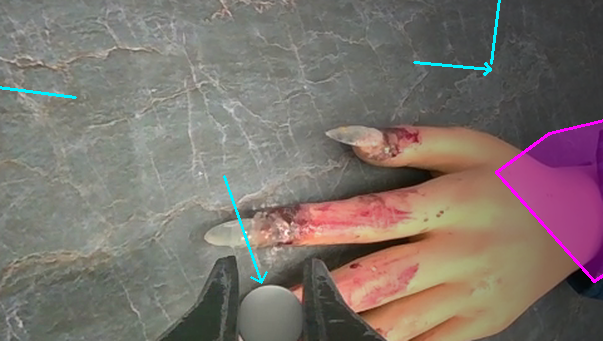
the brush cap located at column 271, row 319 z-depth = 11.7 cm.
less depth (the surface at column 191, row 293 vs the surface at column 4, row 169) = The surface at column 4, row 169.
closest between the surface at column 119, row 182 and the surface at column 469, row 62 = The surface at column 119, row 182.
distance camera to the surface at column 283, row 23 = 20.5 cm.
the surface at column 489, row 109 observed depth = 28.4 cm.
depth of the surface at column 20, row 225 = 14.0 cm.
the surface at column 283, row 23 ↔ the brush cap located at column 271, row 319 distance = 12.4 cm.
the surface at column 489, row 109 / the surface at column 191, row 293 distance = 18.9 cm.
